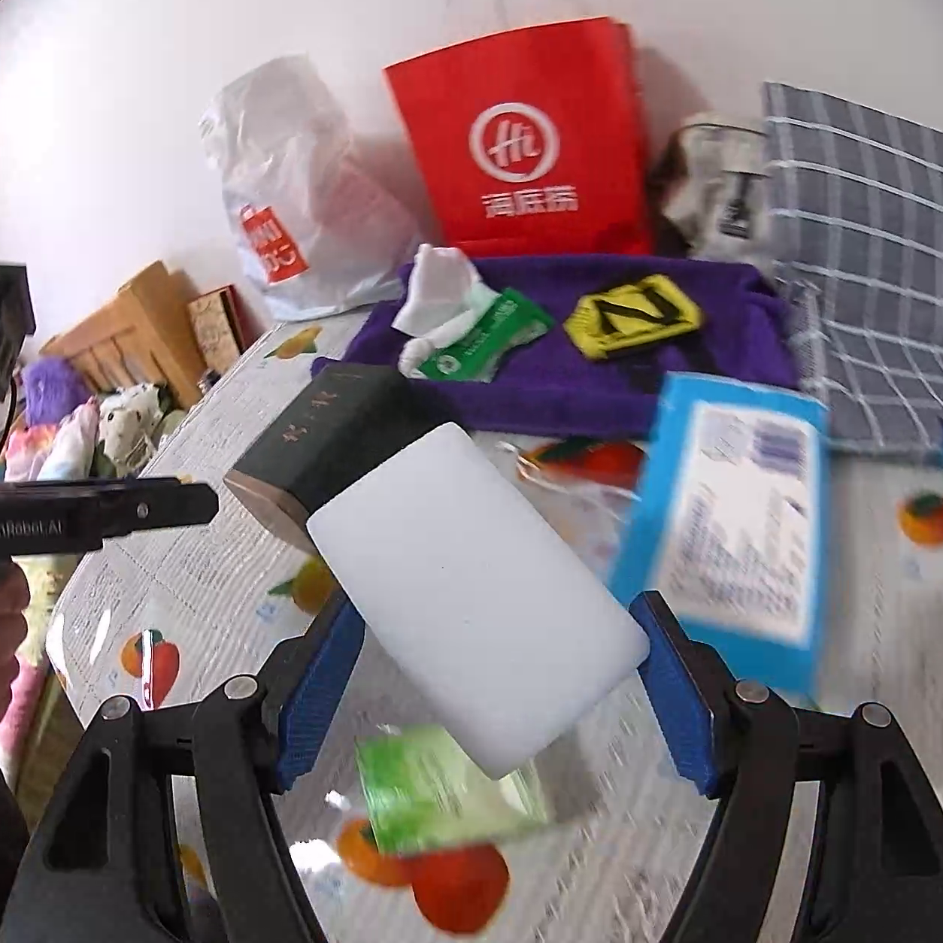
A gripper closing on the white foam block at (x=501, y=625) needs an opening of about 4.8 cm.
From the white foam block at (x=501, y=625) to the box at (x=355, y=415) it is 20.7 cm.
